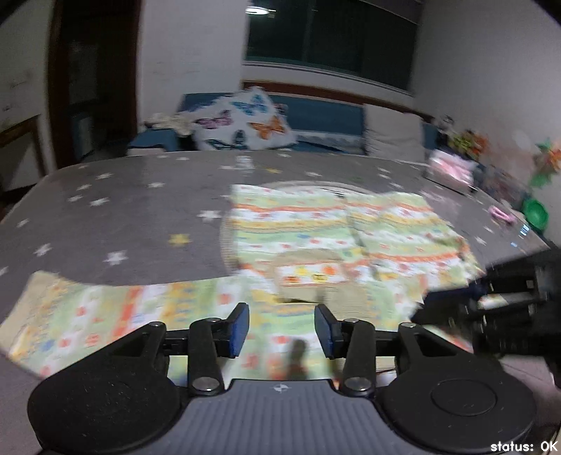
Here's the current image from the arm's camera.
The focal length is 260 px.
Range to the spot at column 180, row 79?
151 cm
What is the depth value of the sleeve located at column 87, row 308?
18 cm
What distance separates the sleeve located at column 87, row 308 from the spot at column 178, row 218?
17 cm
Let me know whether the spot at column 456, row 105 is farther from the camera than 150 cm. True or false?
true
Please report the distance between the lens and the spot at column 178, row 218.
32 cm
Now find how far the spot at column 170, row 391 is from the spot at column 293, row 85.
243 cm
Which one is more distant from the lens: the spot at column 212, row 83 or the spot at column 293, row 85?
the spot at column 293, row 85
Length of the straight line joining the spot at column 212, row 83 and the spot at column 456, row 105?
231 cm
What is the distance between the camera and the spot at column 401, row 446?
4 cm
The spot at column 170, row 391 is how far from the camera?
5 cm
